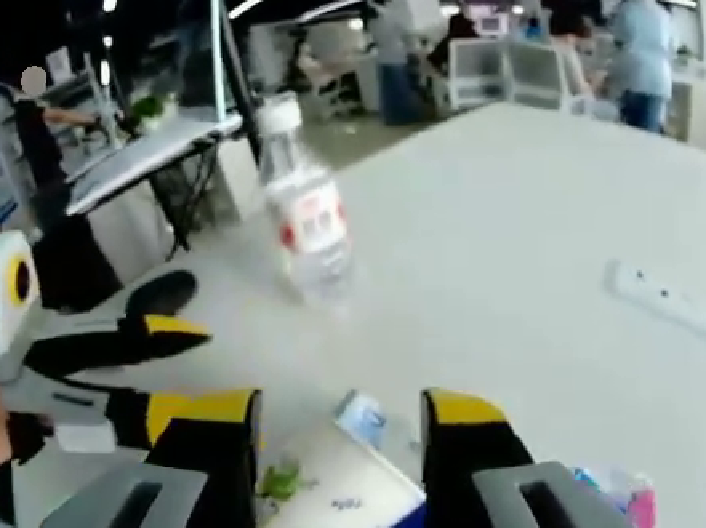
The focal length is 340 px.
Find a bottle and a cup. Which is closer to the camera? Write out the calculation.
Bottle: at (303, 196), depth: about 24.5 cm
Cup: at (330, 493), depth: about 10.7 cm
Compare the depths: 10.7 < 24.5
Closer: cup
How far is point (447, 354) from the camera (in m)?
0.23
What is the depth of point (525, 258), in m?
0.29
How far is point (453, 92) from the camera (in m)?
2.18
